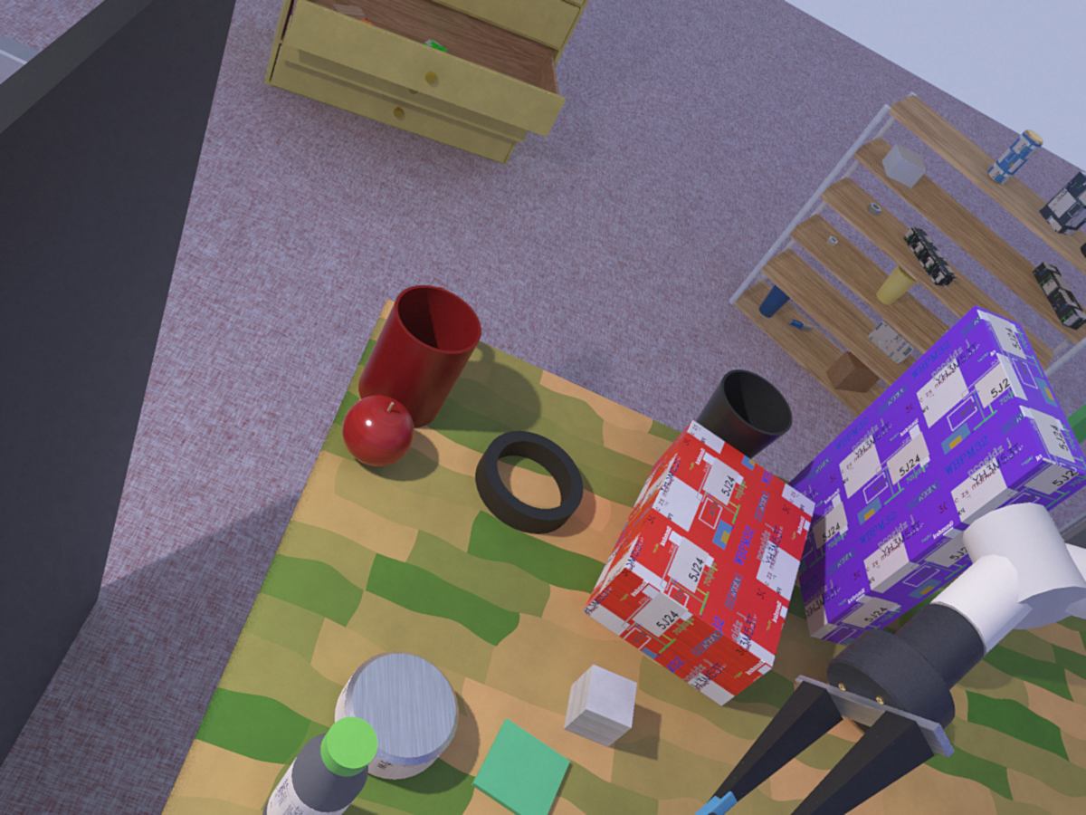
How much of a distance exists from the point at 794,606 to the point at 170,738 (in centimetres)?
97.7

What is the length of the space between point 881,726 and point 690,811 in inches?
11.04

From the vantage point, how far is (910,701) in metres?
0.554

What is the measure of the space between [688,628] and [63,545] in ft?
2.369

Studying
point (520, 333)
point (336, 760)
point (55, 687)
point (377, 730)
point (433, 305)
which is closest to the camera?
point (336, 760)

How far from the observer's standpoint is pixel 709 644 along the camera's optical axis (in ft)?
2.676

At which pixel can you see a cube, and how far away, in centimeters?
[600,705], 75.4 centimeters

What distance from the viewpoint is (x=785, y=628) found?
37.34 inches

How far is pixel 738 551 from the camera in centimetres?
87.2

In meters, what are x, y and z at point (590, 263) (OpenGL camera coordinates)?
(0.132, 0.401, -2.687)

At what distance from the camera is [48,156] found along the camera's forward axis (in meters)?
0.573

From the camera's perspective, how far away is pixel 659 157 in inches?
127.99

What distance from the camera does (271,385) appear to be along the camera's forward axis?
1939 millimetres

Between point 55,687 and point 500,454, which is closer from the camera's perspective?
point 500,454

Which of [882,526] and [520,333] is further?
[520,333]

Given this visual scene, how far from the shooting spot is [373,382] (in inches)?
34.53

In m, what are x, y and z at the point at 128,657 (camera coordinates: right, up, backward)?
(-0.636, -0.385, -1.488)

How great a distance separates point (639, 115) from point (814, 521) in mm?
2636
